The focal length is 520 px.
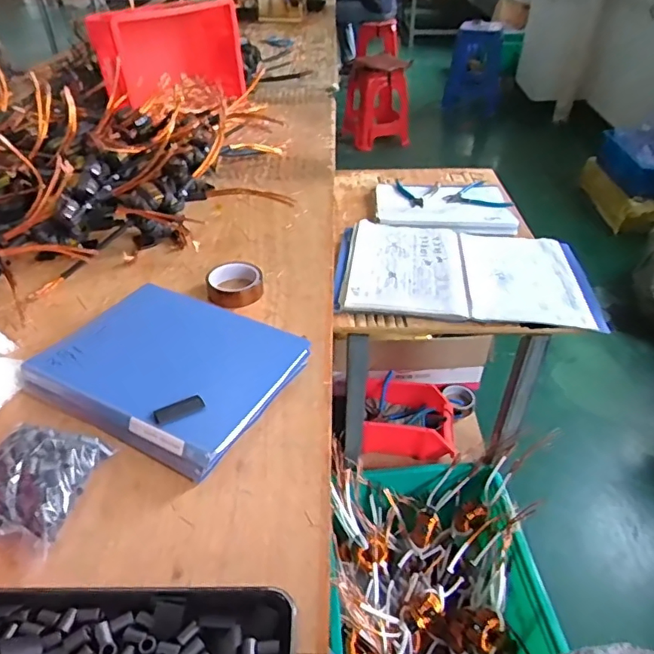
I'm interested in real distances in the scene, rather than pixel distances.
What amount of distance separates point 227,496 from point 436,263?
64.2 cm

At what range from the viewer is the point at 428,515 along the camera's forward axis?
1.18 metres

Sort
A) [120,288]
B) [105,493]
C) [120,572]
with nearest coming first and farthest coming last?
[120,572]
[105,493]
[120,288]

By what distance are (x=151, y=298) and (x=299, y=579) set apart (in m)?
0.48

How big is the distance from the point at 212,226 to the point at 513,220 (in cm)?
65.4

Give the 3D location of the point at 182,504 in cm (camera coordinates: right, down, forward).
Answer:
(-15.8, 19.4, 57.1)

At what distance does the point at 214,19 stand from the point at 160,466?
1.37m

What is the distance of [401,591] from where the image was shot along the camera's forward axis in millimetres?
1144

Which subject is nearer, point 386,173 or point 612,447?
point 386,173

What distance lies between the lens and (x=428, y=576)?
1.14 metres

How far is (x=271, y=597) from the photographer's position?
1.571 feet

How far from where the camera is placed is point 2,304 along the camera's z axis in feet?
2.78

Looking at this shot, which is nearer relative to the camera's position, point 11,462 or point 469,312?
point 11,462

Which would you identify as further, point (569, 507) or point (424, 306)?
point (569, 507)

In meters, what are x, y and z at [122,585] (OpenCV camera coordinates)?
(-0.198, 0.250, 0.505)

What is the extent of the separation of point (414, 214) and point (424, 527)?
0.71 meters

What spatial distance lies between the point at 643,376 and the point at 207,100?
169.4 centimetres

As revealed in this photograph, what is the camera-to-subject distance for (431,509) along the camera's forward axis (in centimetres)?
119.3

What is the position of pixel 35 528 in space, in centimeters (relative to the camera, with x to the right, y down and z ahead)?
(-29.3, 20.3, 52.5)

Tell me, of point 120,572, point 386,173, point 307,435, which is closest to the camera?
point 120,572

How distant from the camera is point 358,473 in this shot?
1180 mm

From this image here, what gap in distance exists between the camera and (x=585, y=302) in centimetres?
94.6

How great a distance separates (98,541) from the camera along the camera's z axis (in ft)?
1.76
